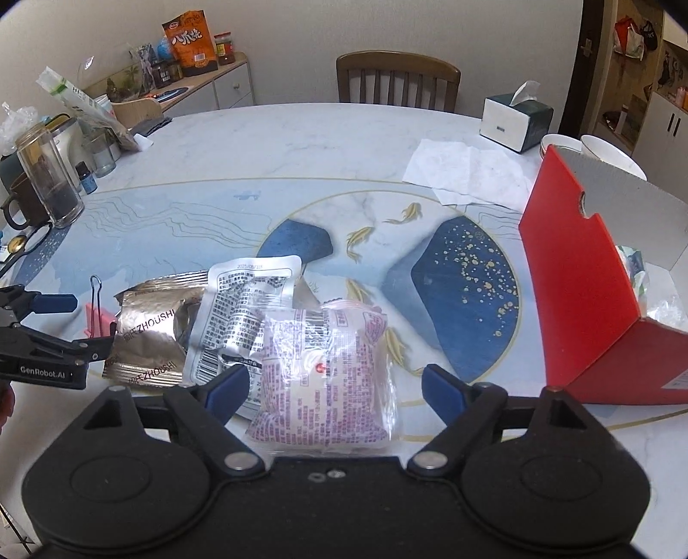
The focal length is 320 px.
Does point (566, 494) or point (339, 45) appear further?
point (339, 45)

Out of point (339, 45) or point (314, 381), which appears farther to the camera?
point (339, 45)

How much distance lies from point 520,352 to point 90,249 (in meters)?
0.493

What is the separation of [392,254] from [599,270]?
0.596 feet

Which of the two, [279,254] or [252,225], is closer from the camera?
[279,254]

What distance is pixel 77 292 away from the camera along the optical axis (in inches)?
11.08

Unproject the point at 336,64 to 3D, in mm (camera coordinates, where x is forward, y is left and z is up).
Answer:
(950, 2, 835)

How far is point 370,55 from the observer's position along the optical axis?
90.5 cm

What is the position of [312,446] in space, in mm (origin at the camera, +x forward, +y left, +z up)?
(150, 13, -78)

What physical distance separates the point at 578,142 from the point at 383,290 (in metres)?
0.450

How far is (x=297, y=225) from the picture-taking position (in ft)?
1.058

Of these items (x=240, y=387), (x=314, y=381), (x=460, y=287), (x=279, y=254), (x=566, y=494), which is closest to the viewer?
(x=566, y=494)

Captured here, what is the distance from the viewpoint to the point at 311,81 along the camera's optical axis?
1050 mm

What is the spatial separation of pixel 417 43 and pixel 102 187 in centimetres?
109.3

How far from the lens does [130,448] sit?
0.052 m

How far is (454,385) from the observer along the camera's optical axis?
0.355 feet

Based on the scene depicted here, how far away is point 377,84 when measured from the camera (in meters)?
1.020

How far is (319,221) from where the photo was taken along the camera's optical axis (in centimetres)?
32.5

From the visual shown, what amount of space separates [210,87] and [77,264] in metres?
0.789

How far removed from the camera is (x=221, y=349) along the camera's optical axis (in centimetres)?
18.6

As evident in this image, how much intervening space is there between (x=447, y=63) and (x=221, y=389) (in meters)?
1.170

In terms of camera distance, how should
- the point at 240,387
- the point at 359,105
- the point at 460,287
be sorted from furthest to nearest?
the point at 359,105 → the point at 460,287 → the point at 240,387

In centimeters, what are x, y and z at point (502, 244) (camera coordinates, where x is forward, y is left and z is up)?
(29.8, -17.1, 5.1)
